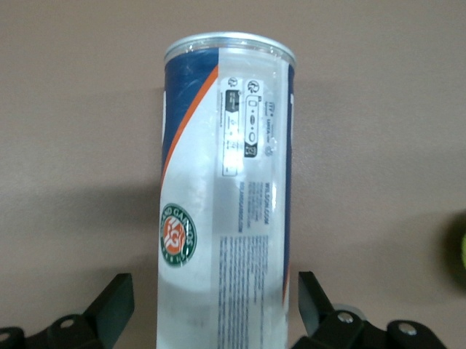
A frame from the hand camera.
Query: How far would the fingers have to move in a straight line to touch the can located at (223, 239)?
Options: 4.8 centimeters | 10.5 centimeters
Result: 4.8 centimeters
